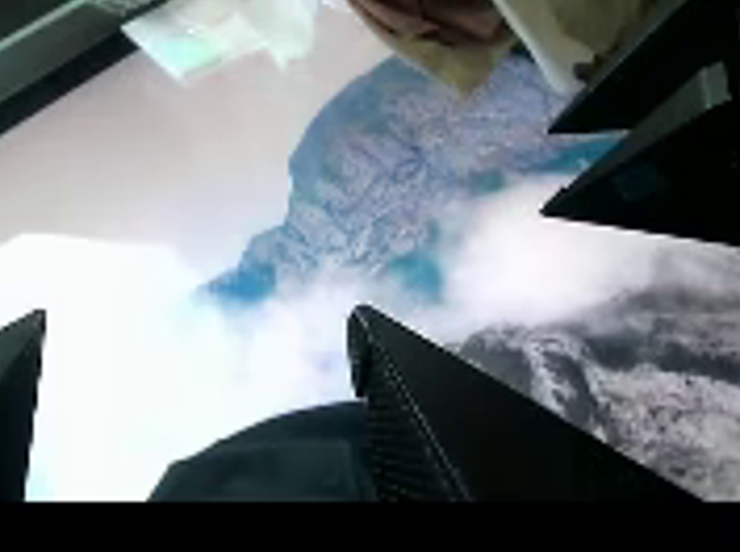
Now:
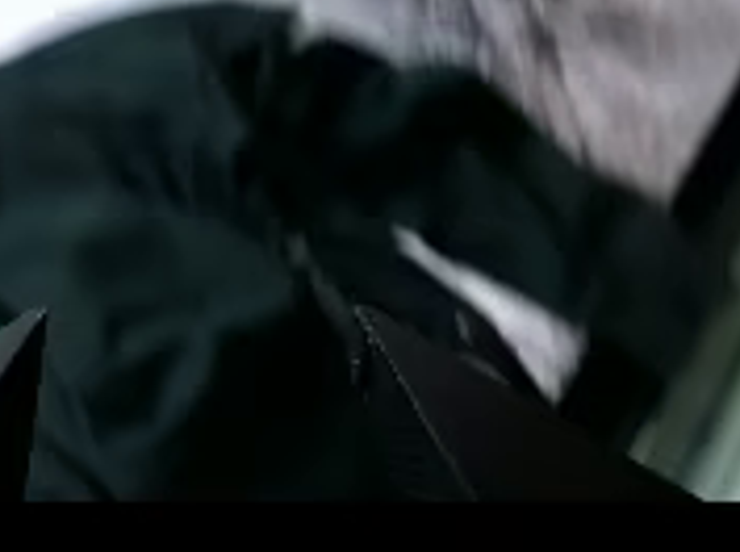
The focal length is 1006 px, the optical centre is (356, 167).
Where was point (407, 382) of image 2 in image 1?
on the gripper
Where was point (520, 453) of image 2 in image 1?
on the gripper
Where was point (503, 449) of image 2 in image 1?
on the gripper
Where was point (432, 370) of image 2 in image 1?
on the gripper
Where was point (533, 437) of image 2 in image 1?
on the gripper
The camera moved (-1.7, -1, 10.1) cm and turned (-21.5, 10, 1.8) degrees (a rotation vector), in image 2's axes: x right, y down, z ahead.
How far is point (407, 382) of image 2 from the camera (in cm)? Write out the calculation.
Same point in image 1: it moves with the camera, so can't triangulate
Depth by eye: about 13.2 cm
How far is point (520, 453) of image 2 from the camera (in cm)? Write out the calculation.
Same point in image 1: it moves with the camera, so can't triangulate
Depth by eye: about 10.9 cm
